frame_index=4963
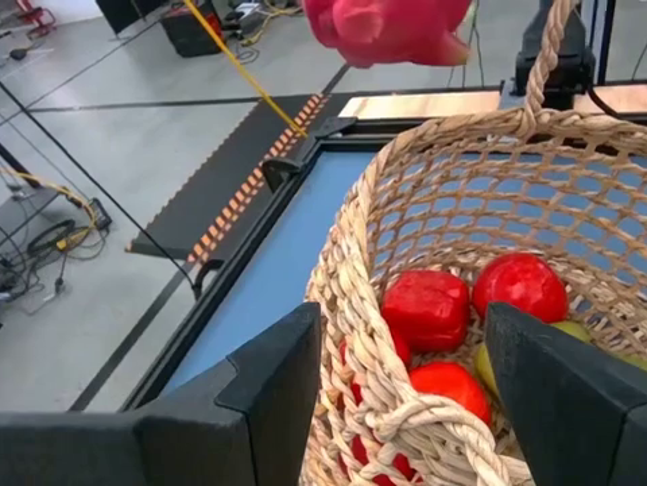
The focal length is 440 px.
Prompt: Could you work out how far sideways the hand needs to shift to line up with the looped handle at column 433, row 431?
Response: Right 1.8 centimeters

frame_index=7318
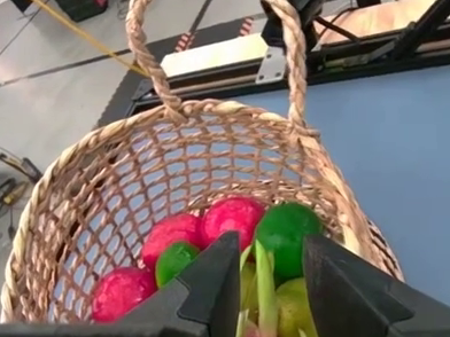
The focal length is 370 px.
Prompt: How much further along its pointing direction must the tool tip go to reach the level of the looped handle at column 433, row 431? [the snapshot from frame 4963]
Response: 4.0 centimeters

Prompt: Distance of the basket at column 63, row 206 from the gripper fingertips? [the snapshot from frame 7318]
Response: 27.0 centimeters

